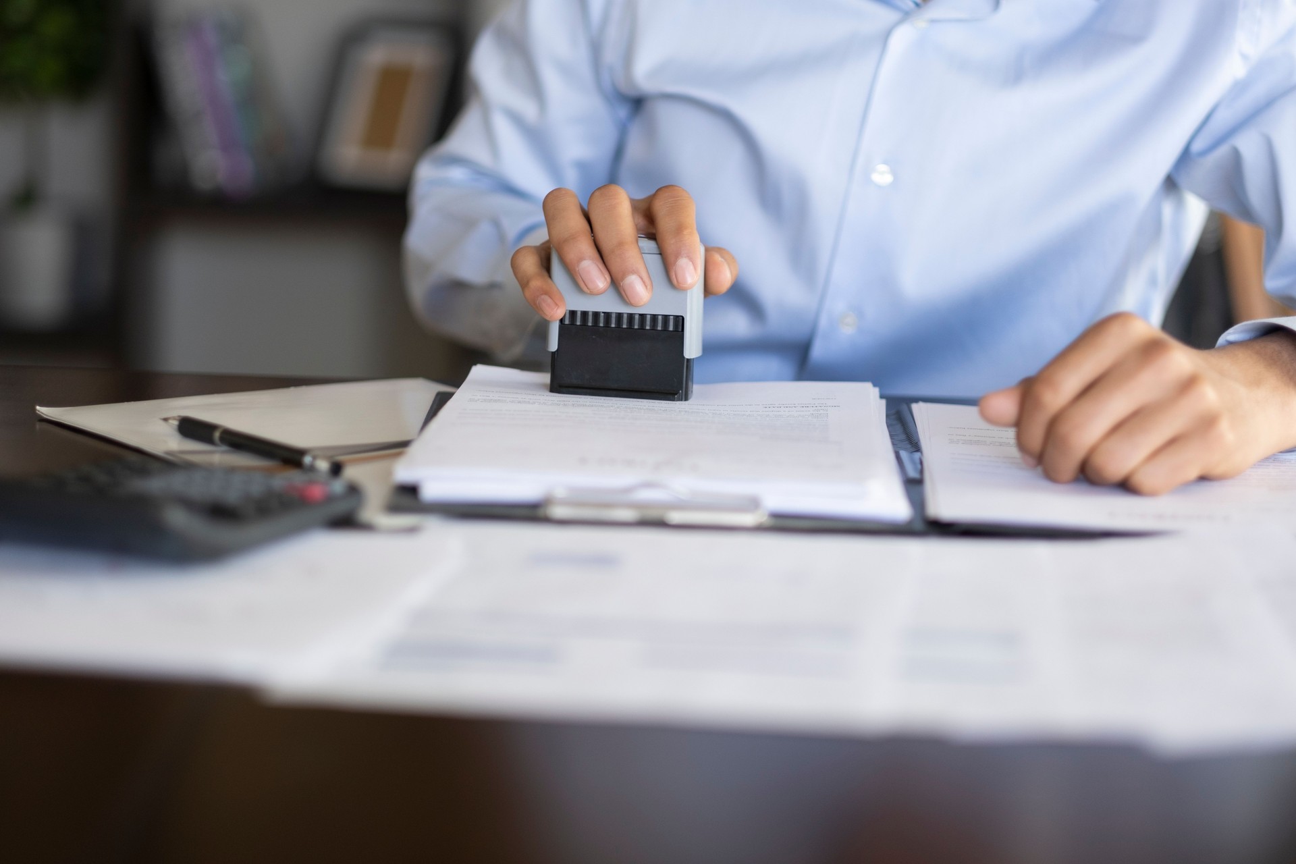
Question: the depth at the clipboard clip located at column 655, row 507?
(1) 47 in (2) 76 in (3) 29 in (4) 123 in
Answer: (3) 29 in

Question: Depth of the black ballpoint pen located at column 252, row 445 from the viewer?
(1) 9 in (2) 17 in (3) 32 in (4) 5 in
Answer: (3) 32 in

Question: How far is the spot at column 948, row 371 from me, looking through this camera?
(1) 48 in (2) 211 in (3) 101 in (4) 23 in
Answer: (1) 48 in

